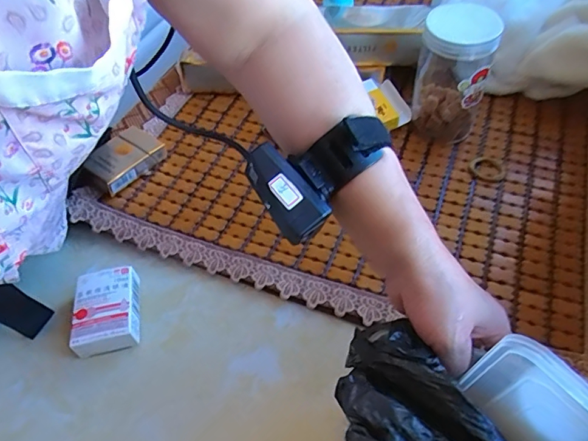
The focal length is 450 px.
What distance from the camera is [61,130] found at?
0.824 ft

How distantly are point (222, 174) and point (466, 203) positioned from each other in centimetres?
29.6

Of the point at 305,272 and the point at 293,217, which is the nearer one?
the point at 293,217

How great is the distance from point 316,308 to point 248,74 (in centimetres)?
24.4

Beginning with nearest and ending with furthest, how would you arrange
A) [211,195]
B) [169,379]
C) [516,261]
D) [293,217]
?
1. [293,217]
2. [169,379]
3. [516,261]
4. [211,195]

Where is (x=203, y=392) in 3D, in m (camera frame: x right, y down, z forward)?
(-0.083, 0.159, 0.421)

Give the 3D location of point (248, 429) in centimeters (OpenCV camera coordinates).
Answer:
(-4.0, 18.3, 39.9)

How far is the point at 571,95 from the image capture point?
0.611 m

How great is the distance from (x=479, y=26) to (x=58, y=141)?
1.412 feet

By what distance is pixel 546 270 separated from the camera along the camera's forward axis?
466mm

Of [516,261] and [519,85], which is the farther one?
[519,85]

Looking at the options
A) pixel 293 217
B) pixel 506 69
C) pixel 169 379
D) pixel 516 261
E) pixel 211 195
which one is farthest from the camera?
pixel 506 69

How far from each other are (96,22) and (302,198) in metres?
0.156

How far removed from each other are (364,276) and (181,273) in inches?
7.82

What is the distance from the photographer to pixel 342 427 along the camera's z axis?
379 millimetres

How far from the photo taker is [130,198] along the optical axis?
0.544m

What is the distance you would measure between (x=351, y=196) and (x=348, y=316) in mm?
180

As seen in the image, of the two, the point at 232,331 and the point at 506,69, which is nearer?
the point at 232,331

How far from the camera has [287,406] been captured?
402 mm

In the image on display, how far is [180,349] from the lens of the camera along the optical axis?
44.5cm

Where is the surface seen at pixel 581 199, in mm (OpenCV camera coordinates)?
(329, -24, 514)

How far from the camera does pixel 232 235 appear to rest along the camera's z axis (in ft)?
1.677

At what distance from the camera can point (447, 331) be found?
0.287 meters
